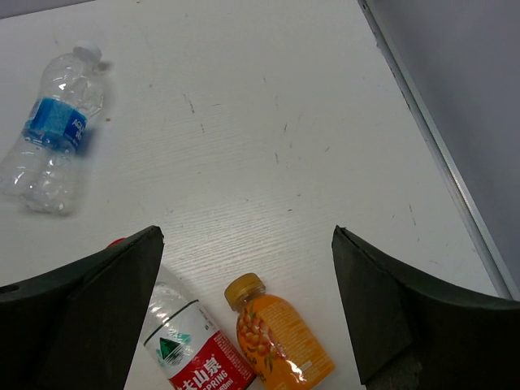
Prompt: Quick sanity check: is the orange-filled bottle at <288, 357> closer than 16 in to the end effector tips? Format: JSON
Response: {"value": true}

